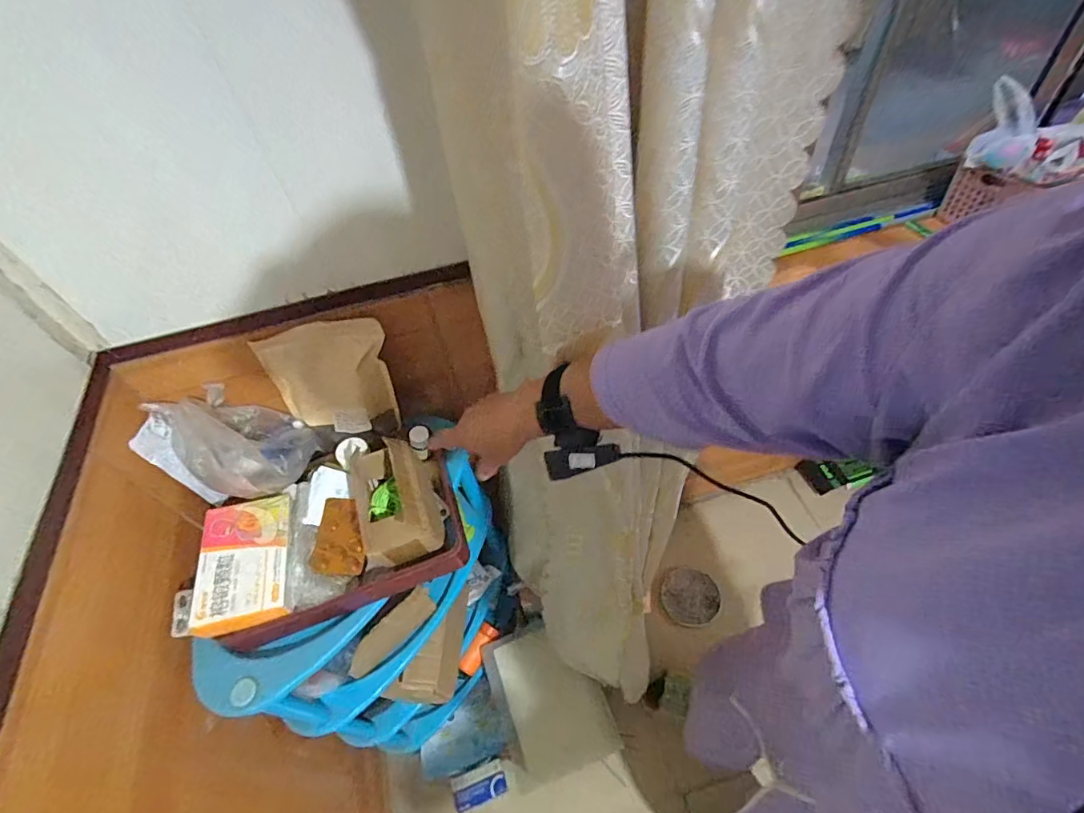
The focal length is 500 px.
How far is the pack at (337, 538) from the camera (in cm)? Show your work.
Edges: (337, 498), (337, 577)
True size ≈ 10.4 cm
Size in pixels = 577 - 498 = 79 px
Distance from the camera = focal length · true size / size in pixels = 500 · 10.4 / 79 = 65.8 cm
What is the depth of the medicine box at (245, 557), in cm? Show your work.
Edges: (238, 503), (237, 631)
True size ≈ 15.9 cm
Size in pixels = √((238 - 237)² + (631 - 503)²) = 128 px
Distance from the camera = focal length · true size / size in pixels = 500 · 15.9 / 128 = 62.1 cm
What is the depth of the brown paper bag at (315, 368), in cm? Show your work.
Edges: (248, 344), (384, 344)
True size ≈ 18.8 cm
Size in pixels = 384 - 248 = 136 px
Distance from the camera = focal length · true size / size in pixels = 500 · 18.8 / 136 = 69.1 cm
